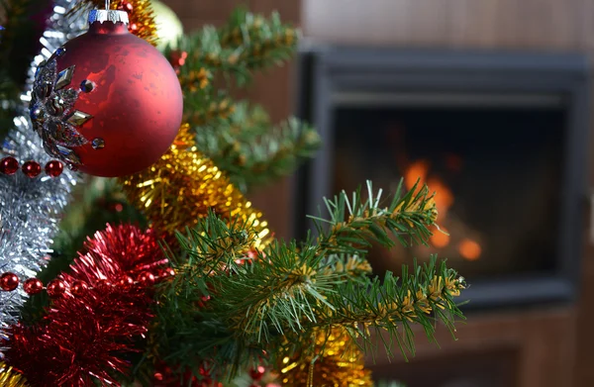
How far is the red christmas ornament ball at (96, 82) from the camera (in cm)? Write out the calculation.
Opposite edges: (51, 156), (158, 50)
Real size: about 7.7 cm
Size in the image = sqrt((158 - 51)^2 + (156 - 50)^2) = 151 px
Focal length: about 1620 px
Depth = focal length * real size / size in the image = 1620 * 7.7 / 151 = 82.6 cm
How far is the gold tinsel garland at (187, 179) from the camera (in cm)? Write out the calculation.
Opposite edges: (179, 128), (272, 241)
Real size: about 8.2 cm
Size in the image = sqrt((272 - 179)^2 + (241 - 128)^2) = 146 px
Depth = focal length * real size / size in the image = 1620 * 8.2 / 146 = 91.0 cm
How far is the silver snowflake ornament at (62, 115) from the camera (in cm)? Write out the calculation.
Opposite edges: (64, 47), (56, 158)
Real size: about 5.8 cm
Size in the image = sqrt((64 - 56)^2 + (158 - 47)^2) = 111 px
Depth = focal length * real size / size in the image = 1620 * 5.8 / 111 = 84.6 cm
